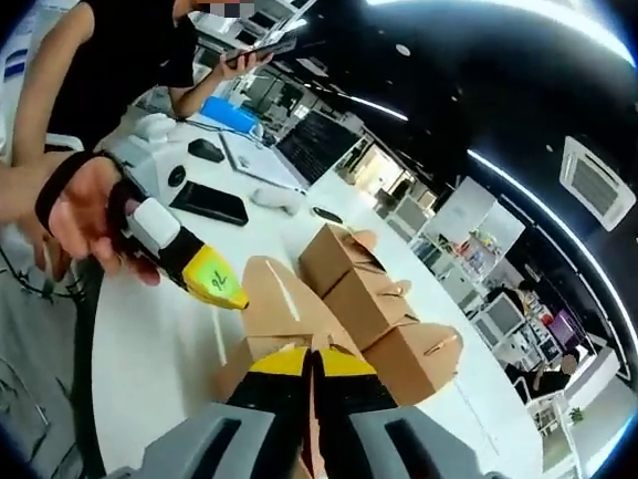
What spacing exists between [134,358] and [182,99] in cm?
70.8

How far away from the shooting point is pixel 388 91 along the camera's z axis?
152.60 inches

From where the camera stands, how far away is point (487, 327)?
1869 millimetres

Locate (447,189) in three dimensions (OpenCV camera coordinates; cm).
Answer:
(316.0, -121.8, 502.4)

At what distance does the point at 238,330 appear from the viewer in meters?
0.217

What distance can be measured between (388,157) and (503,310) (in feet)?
14.498

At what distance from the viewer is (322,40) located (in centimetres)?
325.0

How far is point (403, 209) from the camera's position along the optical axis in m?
2.748

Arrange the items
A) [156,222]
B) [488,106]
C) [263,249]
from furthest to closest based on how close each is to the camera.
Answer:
[488,106] → [263,249] → [156,222]

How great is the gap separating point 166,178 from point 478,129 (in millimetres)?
4127

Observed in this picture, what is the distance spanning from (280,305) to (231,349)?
0.265 feet

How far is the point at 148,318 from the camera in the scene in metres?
0.158

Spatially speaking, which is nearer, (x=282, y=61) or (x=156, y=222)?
(x=156, y=222)

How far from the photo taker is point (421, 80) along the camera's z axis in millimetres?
2750

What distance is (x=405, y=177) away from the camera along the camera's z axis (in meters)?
5.324

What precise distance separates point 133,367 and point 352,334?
0.248m

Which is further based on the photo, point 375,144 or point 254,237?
point 375,144

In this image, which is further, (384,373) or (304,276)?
(304,276)

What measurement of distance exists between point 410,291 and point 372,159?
524.6cm

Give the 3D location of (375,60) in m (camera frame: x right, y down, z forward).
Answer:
(0.997, -3.077, 3.048)

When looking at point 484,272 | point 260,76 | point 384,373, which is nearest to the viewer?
point 384,373

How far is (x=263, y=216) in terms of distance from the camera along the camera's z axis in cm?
44.9

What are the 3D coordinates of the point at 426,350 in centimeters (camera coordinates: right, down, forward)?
(12.5, 12.8, 22.8)
